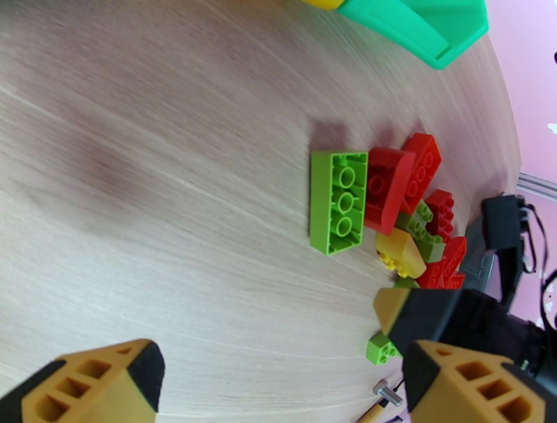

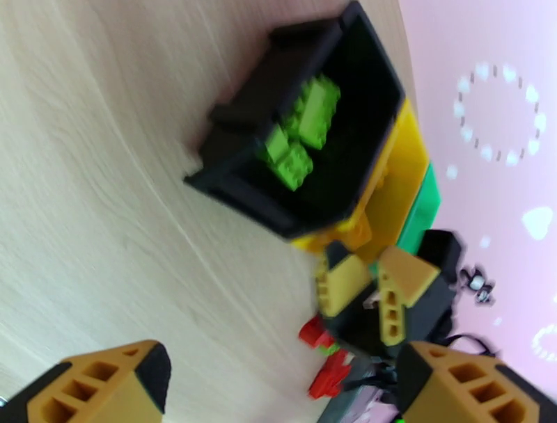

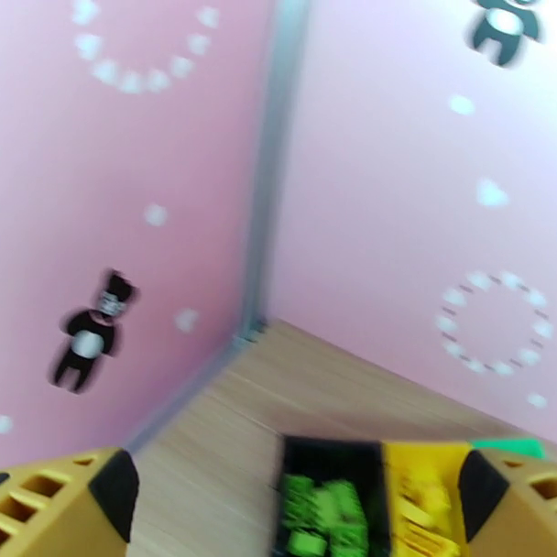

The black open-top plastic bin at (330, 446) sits 0.40 m from the camera.
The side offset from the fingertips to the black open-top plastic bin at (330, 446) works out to 0.04 m right.
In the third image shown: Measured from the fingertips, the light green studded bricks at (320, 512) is 0.35 m away.
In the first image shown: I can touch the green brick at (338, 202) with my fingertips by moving 0.03 m right, 0.01 m up and 0.10 m forward.
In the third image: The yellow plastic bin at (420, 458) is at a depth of 0.42 m.
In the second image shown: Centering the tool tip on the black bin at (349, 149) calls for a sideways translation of 0.06 m right.
